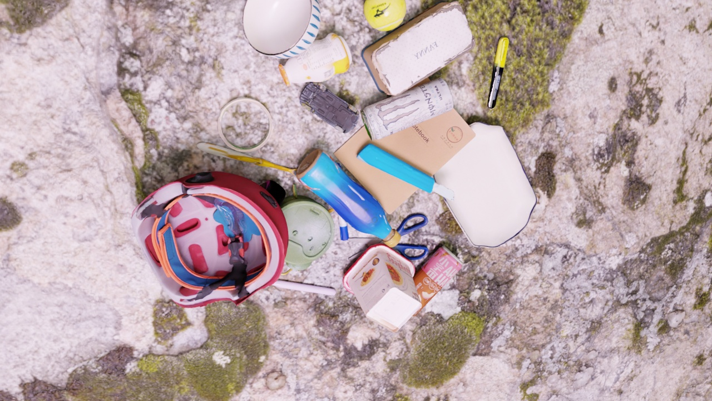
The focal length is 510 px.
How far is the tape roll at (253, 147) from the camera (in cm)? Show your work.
Edges: (217, 124), (273, 124)
Real span parallel to the image plane: about 9.0 cm
Span in the image = 273 - 217 = 56 px
Distance = focal length * real span / span in the image = 510 * 9.0 / 56 = 82.0 cm
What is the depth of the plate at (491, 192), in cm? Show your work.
Edges: (470, 124), (522, 229)
Real span parallel to the image plane: about 22.3 cm
Span in the image = sqrt((522 - 470)^2 + (229 - 124)^2) = 117 px
Distance = focal length * real span / span in the image = 510 * 22.3 / 117 = 97.2 cm
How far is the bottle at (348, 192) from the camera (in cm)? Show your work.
Edges: (303, 159), (397, 244)
Real span parallel to the image plane: about 21.5 cm
Span in the image = sqrt((397 - 303)^2 + (244 - 159)^2) = 127 px
Distance = focal length * real span / span in the image = 510 * 21.5 / 127 = 86.3 cm
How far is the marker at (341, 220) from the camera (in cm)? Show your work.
Edges: (336, 162), (344, 240)
Real span parallel to the image plane: about 14.1 cm
Span in the image = sqrt((344 - 336)^2 + (240 - 162)^2) = 78 px
Distance = focal length * real span / span in the image = 510 * 14.1 / 78 = 92.2 cm
